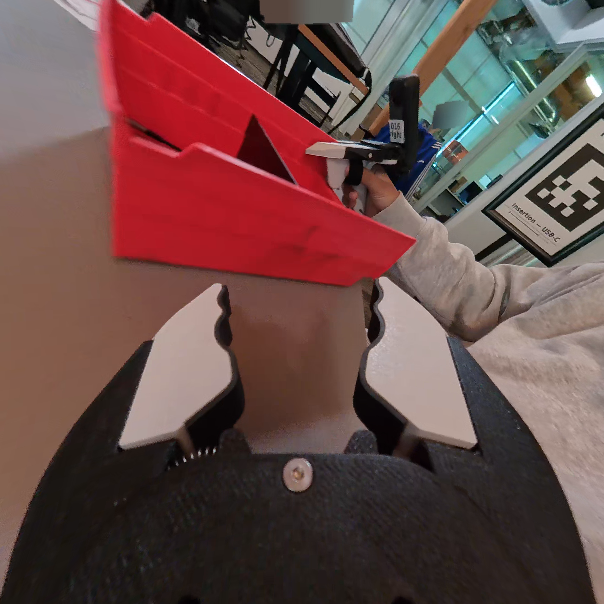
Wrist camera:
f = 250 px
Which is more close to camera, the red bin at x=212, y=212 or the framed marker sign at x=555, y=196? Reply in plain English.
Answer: Looks like the red bin.
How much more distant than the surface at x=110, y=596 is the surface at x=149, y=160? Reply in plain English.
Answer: 9.0 centimeters farther.
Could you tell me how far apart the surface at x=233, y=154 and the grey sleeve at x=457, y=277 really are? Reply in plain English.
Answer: That's roughly 40.5 centimeters.
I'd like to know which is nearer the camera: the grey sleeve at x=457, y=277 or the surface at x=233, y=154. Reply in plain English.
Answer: The nearer one is the surface at x=233, y=154.
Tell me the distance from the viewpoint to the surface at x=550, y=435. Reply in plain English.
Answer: Roughly 22.6 centimeters from the viewpoint.
